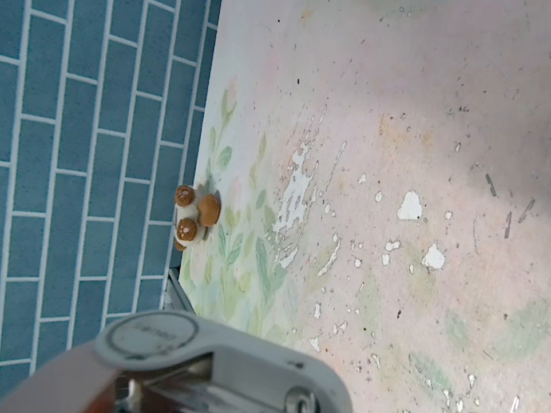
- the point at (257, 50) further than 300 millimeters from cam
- Yes
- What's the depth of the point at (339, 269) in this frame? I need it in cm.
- 29.0 centimeters
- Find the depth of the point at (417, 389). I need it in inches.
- 8.2 inches
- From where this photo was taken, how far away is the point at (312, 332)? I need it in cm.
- 31.8 centimeters
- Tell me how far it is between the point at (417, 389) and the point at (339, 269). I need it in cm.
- 10.3 centimeters
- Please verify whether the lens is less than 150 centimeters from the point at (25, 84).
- Yes
